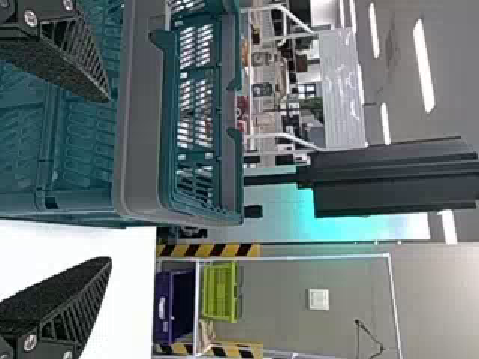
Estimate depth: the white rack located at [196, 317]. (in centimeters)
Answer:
184.2 cm.
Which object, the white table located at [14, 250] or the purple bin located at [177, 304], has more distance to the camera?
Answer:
The purple bin.
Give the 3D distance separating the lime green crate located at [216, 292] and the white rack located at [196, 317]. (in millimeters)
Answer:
182 mm.
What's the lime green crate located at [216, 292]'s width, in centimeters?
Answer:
23.0 cm.
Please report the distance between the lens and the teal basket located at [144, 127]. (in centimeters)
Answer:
30.6 cm.
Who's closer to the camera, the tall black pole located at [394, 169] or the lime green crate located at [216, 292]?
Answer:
The tall black pole.
